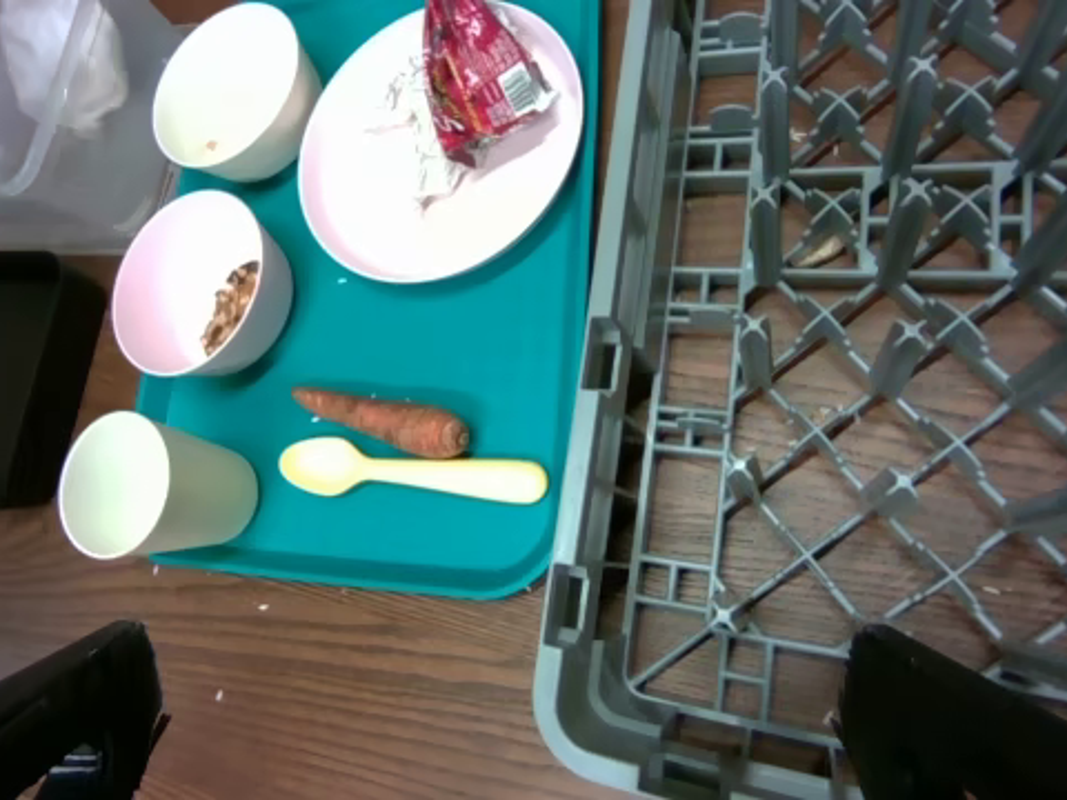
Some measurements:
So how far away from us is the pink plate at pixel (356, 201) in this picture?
45.8 cm
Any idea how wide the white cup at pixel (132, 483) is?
6.8 cm
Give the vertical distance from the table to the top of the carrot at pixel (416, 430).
2.7 cm
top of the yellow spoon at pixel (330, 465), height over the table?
1.8 cm
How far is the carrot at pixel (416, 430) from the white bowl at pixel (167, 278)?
21.5 cm
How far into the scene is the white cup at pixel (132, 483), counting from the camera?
37.7 cm
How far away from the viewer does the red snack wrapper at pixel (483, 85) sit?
40.6 cm
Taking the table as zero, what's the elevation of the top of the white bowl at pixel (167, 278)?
4.6 cm
